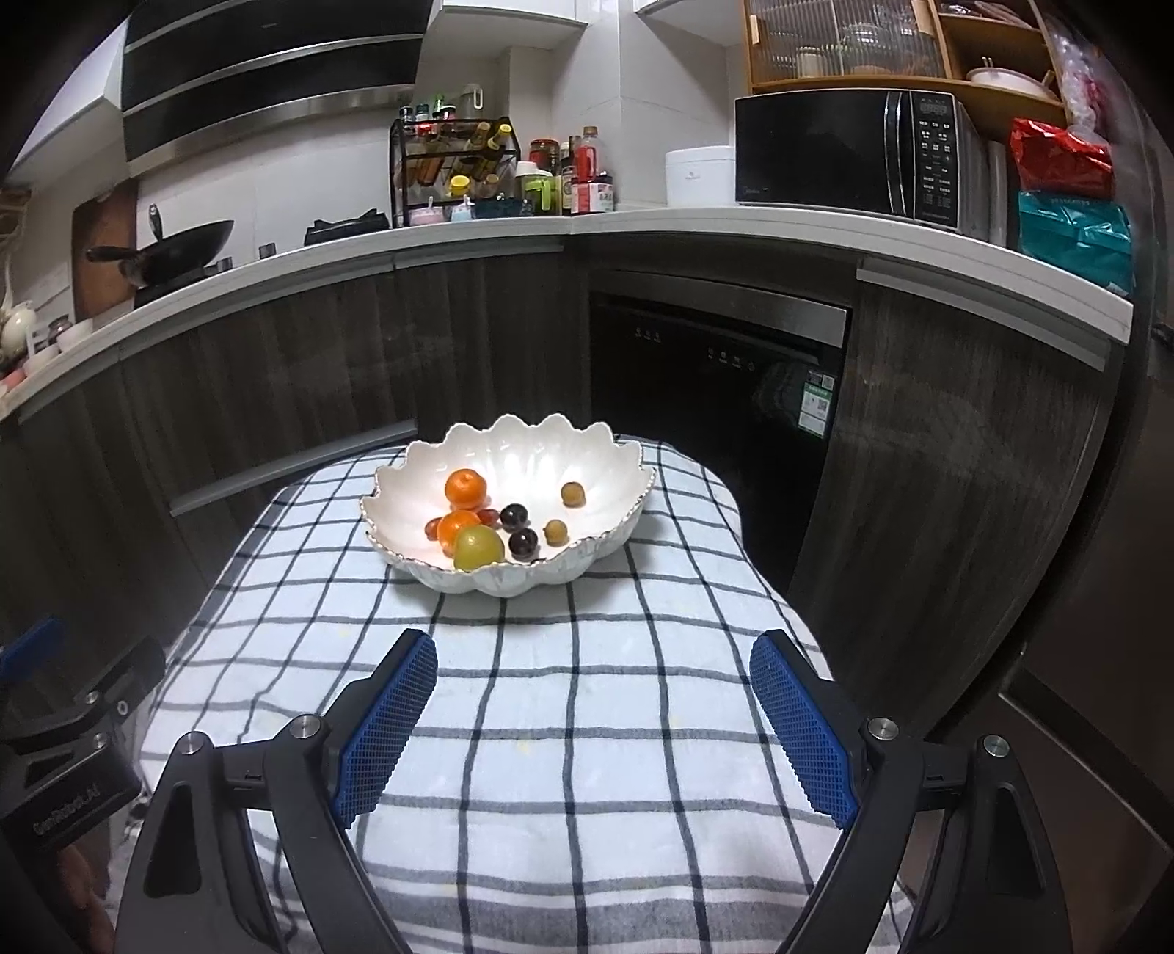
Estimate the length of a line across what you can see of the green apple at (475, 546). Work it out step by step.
Actual size ~ 4.4 cm
Endpoints: (452, 555), (500, 538)
Size in pixels = sqrt((500 - 452)**2 + (555 - 538)**2) = 51 px
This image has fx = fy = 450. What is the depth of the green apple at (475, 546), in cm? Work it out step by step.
Depth = focal length * actual size / size in pixels = 450 * 4.4 / 51 = 38.8 cm
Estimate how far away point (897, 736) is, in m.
0.06
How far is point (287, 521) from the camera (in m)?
0.47
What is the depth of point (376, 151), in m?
0.91
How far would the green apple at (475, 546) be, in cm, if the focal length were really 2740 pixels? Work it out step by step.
Depth = focal length * actual size / size in pixels = 2740 * 4.4 / 51 = 236.4 cm
